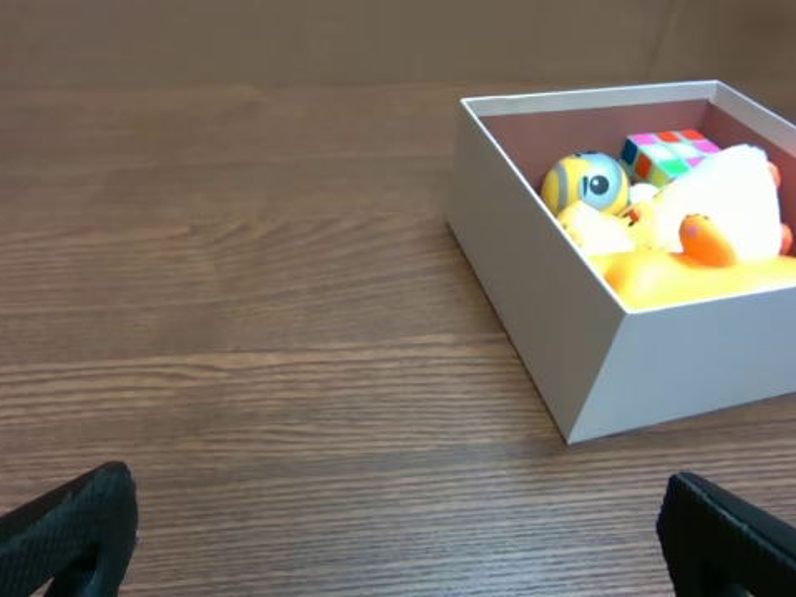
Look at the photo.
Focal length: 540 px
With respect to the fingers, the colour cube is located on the right.
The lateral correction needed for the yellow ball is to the right.
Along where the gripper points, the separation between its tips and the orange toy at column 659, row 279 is seventeen centimetres.
